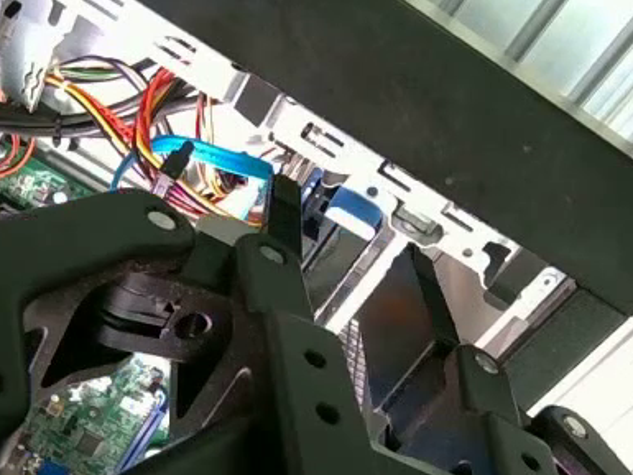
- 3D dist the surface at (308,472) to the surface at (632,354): 380 mm
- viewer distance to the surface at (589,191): 177 mm
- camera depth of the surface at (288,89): 174 mm
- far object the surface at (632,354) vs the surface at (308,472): The surface at (632,354)
